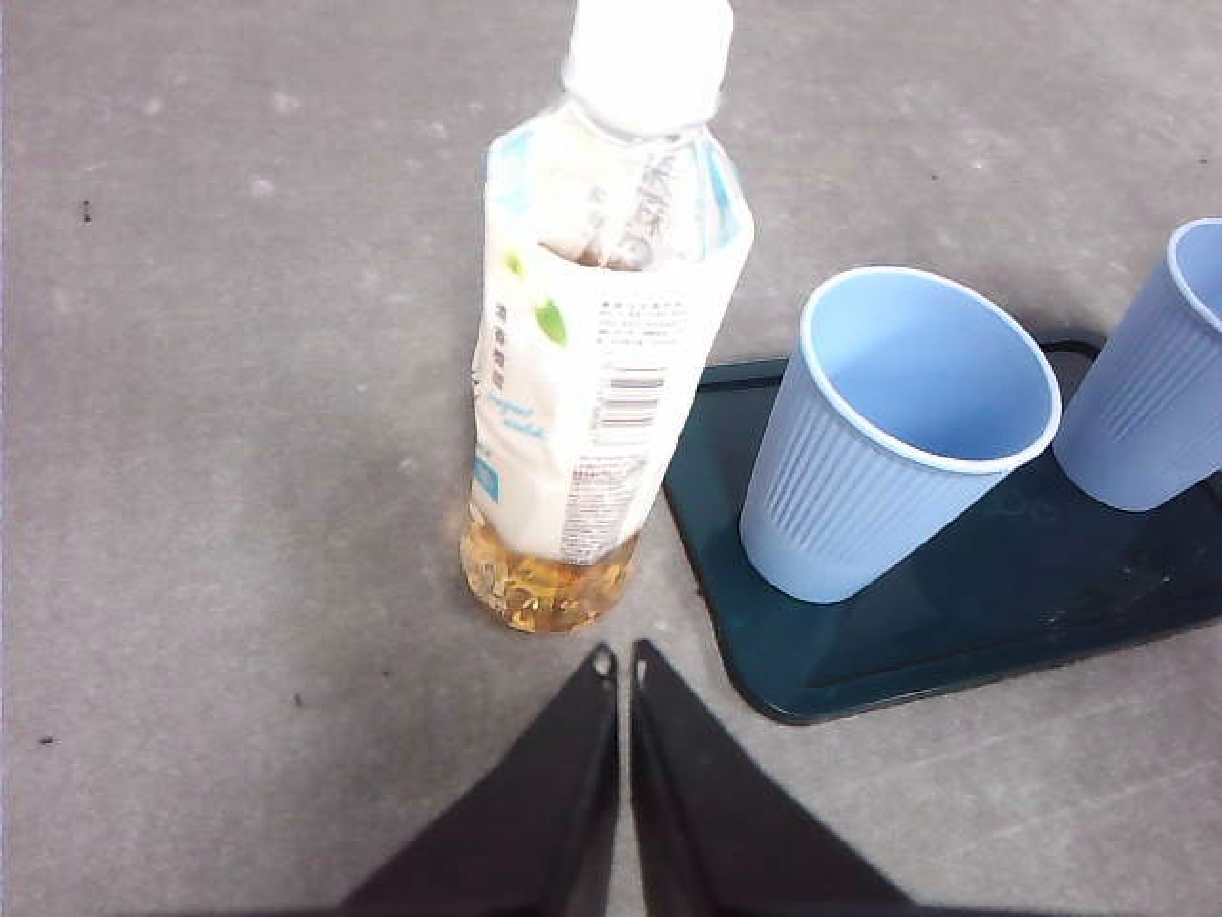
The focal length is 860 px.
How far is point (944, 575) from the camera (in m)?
0.350
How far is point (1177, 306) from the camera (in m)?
0.320
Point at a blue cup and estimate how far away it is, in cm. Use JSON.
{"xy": [919, 392], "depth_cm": 31.4}
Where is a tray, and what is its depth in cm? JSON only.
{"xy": [1045, 577], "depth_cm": 35.9}
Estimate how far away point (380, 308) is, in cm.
38.8
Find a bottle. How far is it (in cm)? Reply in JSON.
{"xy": [617, 218], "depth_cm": 17.3}
